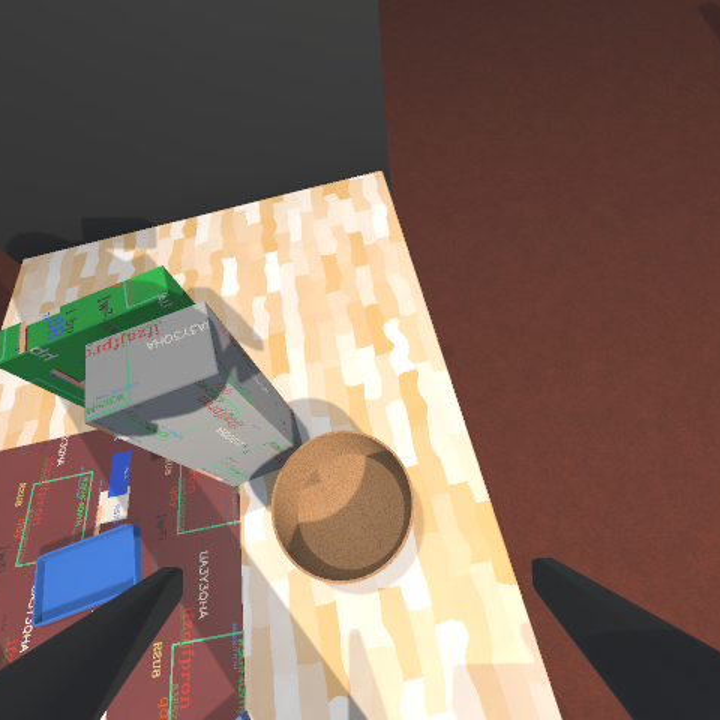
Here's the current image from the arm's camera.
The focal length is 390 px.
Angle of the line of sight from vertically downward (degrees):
28
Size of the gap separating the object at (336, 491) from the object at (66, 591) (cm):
14.2
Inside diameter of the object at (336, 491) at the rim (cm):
10.6
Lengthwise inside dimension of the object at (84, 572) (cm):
9.0
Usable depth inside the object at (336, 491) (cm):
4.7
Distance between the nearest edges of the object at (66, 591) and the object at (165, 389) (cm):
9.4
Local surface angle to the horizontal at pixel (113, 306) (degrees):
1
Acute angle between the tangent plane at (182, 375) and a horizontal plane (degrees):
1
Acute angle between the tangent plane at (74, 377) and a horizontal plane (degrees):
90
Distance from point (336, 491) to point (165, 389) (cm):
19.3
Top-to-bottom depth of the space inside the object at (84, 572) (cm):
0.8
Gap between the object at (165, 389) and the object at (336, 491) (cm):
0.7
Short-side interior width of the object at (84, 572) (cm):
5.3
